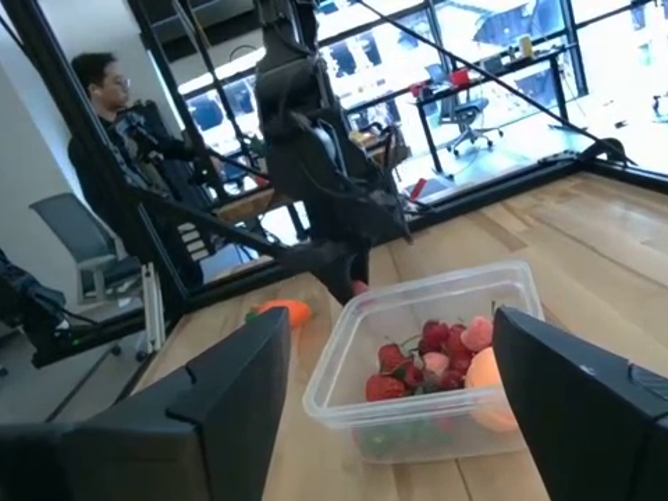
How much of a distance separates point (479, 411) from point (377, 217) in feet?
0.743

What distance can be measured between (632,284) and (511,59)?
400.3 cm

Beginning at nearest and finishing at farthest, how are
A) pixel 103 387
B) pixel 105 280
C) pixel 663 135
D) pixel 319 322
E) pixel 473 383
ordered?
pixel 473 383 < pixel 319 322 < pixel 103 387 < pixel 105 280 < pixel 663 135

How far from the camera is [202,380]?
0.229 feet

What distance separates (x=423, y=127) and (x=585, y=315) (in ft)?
12.154

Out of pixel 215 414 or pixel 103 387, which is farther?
pixel 103 387

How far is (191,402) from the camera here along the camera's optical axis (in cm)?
6.3

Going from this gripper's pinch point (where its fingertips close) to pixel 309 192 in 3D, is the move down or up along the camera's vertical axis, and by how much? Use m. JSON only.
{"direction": "up", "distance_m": 0.073}

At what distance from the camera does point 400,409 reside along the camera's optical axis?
0.288 meters

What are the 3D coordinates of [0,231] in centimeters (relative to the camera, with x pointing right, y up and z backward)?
(-242.2, 13.7, -342.5)

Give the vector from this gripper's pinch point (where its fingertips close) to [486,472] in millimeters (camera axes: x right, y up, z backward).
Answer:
(82, -125, -178)

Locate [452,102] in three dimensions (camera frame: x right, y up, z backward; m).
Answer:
(1.045, 1.298, -3.914)

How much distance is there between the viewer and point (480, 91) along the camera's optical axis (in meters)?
3.915

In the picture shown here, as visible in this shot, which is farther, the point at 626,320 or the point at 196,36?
the point at 196,36

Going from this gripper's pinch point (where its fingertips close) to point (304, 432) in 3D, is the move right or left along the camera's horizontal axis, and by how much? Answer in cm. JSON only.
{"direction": "left", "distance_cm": 4.3}

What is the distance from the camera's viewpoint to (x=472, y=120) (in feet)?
13.092

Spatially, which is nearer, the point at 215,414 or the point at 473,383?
the point at 215,414

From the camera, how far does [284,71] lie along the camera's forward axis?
0.449m

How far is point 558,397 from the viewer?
77 mm

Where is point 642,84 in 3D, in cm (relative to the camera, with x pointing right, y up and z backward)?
(264.9, 143.1, -371.2)

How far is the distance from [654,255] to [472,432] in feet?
0.984

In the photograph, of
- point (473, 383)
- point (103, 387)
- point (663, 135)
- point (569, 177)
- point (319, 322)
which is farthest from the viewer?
point (663, 135)

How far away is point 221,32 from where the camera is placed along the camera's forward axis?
4148 millimetres

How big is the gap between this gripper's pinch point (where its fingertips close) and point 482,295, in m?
0.342

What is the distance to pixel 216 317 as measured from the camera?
0.744 meters

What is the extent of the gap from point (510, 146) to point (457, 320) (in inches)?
158.04

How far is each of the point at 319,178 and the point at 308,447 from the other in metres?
0.235
